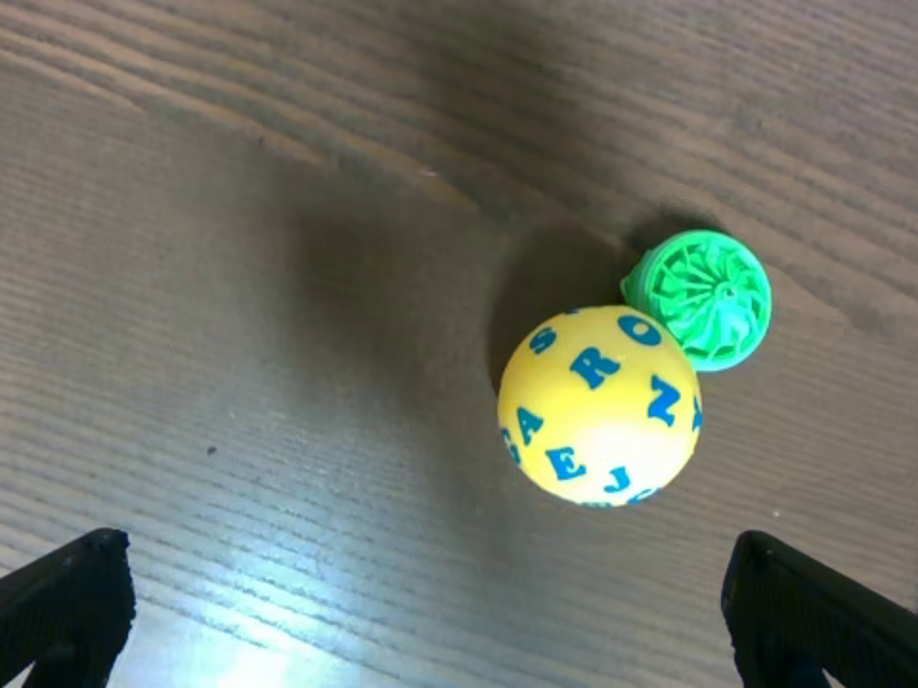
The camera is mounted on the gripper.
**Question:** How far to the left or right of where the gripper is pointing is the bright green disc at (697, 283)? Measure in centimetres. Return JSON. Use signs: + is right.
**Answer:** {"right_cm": 9.9}

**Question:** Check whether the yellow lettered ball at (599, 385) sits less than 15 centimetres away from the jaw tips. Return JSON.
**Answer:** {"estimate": true}

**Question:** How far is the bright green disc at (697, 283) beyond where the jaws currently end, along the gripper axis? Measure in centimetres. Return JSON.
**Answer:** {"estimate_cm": 13.6}

